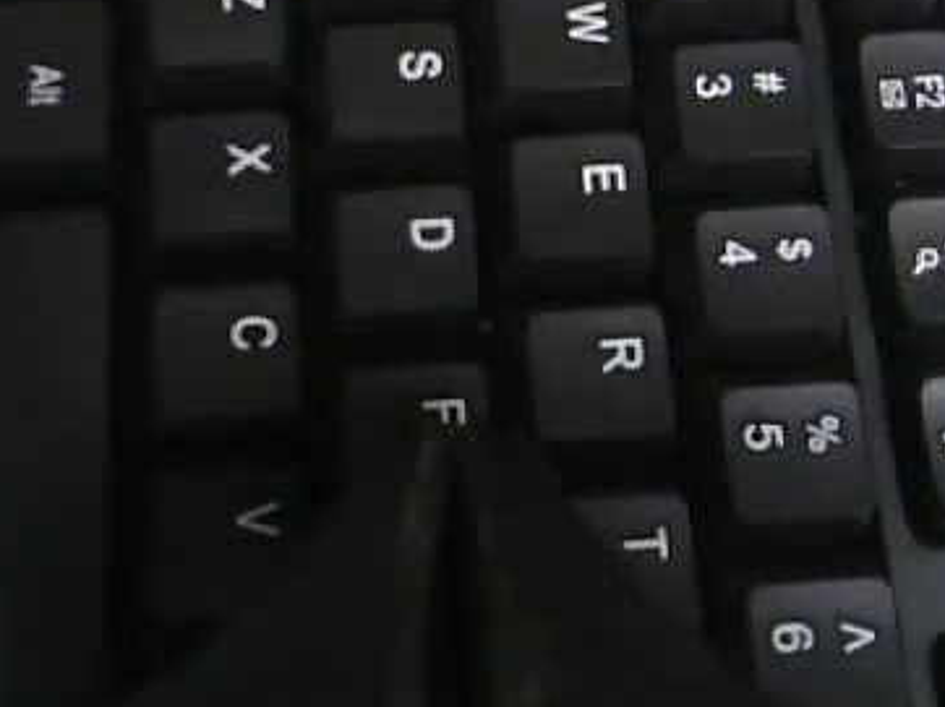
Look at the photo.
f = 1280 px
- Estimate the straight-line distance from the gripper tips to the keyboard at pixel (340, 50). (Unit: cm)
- about 5.7cm
